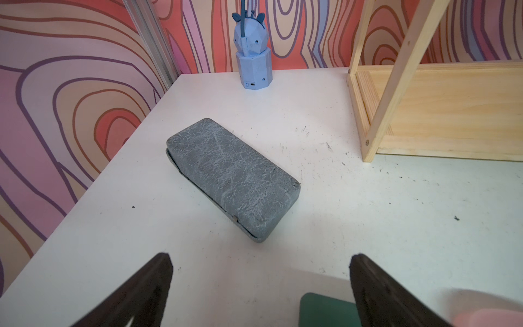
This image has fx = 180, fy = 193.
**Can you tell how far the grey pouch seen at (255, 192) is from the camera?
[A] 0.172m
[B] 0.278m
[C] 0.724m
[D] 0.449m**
A

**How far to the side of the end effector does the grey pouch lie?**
left: 0.007m

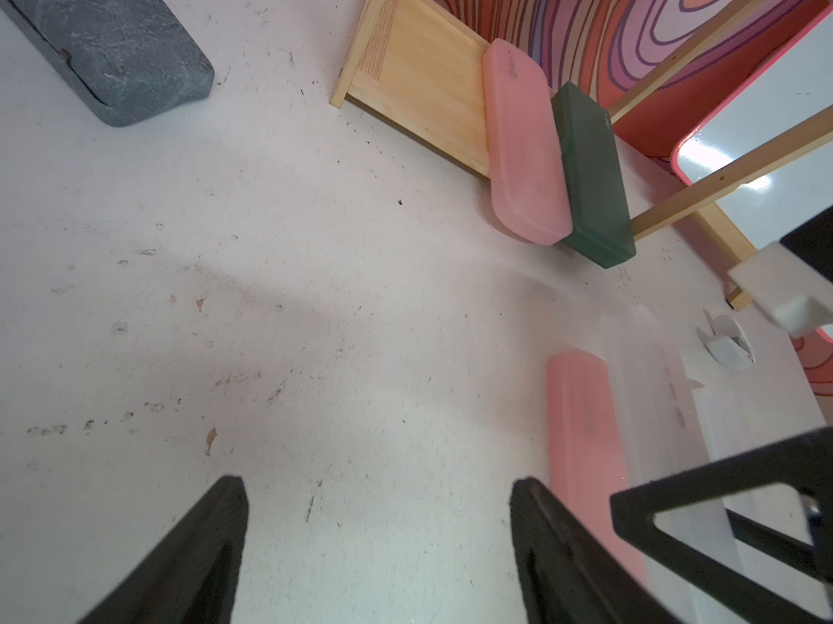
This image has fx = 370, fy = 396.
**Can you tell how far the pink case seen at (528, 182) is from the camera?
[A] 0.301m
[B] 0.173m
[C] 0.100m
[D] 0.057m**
A

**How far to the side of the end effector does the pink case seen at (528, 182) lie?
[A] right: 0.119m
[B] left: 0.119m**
A

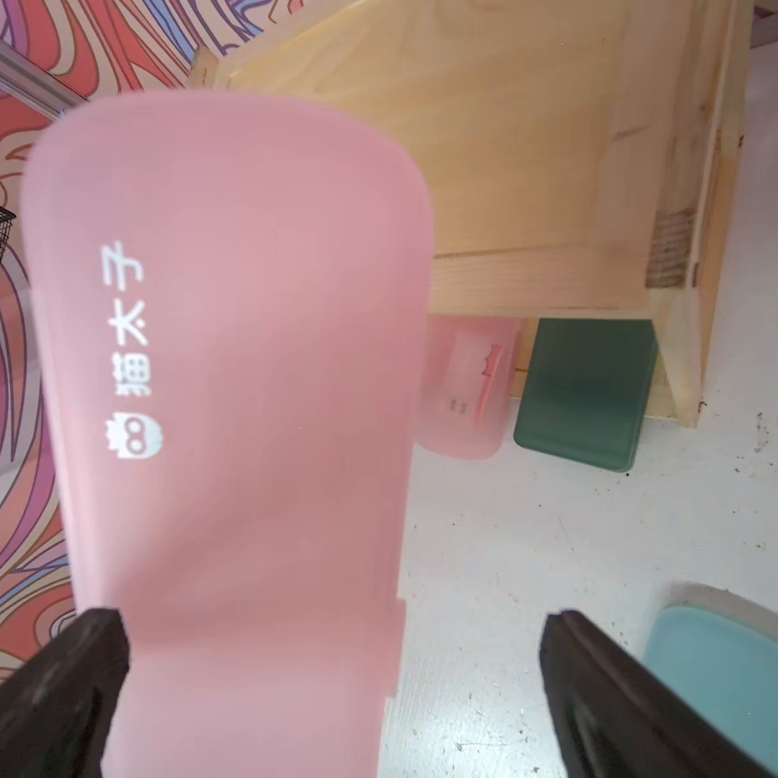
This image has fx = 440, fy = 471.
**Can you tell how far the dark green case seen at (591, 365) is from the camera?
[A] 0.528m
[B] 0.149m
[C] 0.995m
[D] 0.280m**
D

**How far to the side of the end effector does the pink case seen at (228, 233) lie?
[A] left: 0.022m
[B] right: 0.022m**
A

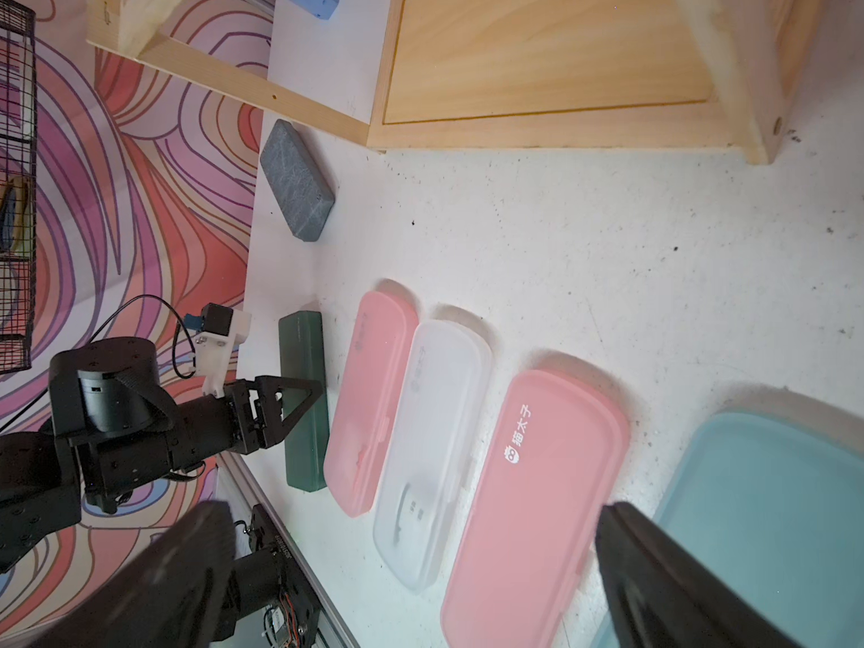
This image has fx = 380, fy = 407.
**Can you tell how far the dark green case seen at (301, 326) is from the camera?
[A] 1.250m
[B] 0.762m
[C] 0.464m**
C

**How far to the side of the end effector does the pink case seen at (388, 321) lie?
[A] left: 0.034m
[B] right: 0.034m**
A

